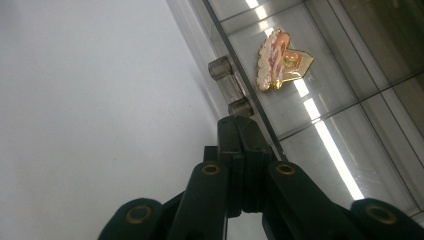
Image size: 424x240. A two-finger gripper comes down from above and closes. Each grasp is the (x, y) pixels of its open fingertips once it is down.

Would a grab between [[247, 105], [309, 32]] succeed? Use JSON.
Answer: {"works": false, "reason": "blocked"}

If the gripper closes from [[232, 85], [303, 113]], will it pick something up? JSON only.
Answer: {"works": false, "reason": "slips"}

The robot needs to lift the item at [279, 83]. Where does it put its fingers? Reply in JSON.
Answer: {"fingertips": [[252, 56], [321, 64]]}

